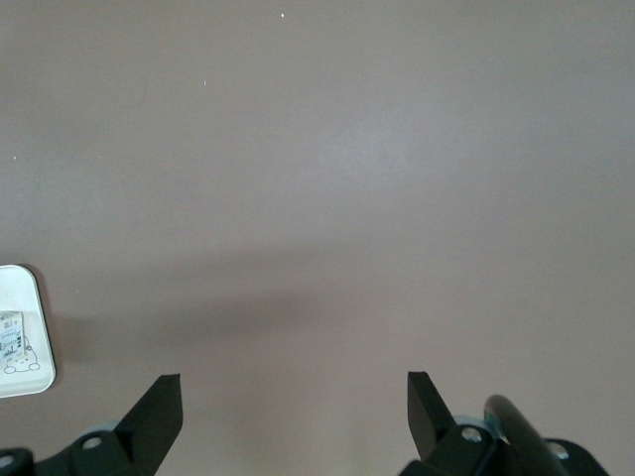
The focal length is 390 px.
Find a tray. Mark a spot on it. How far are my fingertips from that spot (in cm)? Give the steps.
Where the fingertips would meet: at (294, 379), depth ≈ 16.4 cm
Tray: at (26, 372), depth ≈ 63.9 cm
Forward = object depth − fingertip depth = 63.9 − 16.4 = 47.5 cm
Right of the fingertips ≈ -48.3 cm
Down from the fingertips ≈ 16.4 cm
Distance = √(forward² + right² + down²) = √(47.5² + (-48.3)² + 16.4²) = 69.7 cm
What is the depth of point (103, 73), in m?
0.588
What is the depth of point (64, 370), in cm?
64.5
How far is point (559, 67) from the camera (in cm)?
58.3
